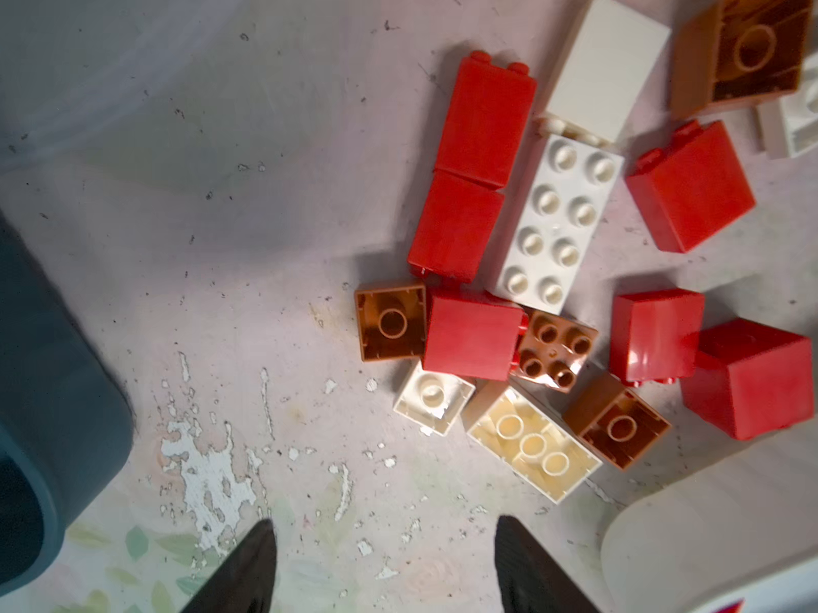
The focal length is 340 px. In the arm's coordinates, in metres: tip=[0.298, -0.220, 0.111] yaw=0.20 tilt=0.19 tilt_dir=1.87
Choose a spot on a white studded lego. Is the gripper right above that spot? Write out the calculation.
White studded lego: at (572, 173)
Where the gripper would land: (389, 373)
Offset right in the picture ~ 0.076 m
Offset up in the picture ~ 0.093 m
Picture right, in the arm's axes = (cos(yaw), sin(yaw)) = (cos(0.20), sin(0.20)) = (0.980, 0.199)
Picture up, in the arm's axes = (-sin(yaw), cos(yaw)) = (-0.199, 0.980)
Move = offset right * picture right + offset up * picture up = 0.076 * (0.980, 0.199) + 0.093 * (-0.199, 0.980) = (0.056, 0.106) m
Target = tip + move = (0.298, -0.220) + (0.056, 0.106) = (0.354, -0.114) m
Length of the move = sqrt(0.056**2 + 0.106**2) = 0.120 m
Lined up (within 0.02 m)? 0.120 >= 0.02, so no
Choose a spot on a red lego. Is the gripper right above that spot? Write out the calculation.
Red lego: at (688, 184)
Where the gripper would land: (389, 373)
Offset right in the picture ~ 0.126 m
Offset up in the picture ~ 0.089 m
Picture right, in the arm's axes = (cos(yaw), sin(yaw)) = (cos(0.20), sin(0.20)) = (0.980, 0.199)
Picture up, in the arm's axes = (-sin(yaw), cos(yaw)) = (-0.199, 0.980)
Move = offset right * picture right + offset up * picture up = 0.126 * (0.980, 0.199) + 0.089 * (-0.199, 0.980) = (0.106, 0.112) m
Target = tip + move = (0.298, -0.220) + (0.106, 0.112) = (0.404, -0.108) m
Length of the move = sqrt(0.106**2 + 0.112**2) = 0.154 m
Lined up (within 0.02 m)? 0.154 >= 0.02, so no
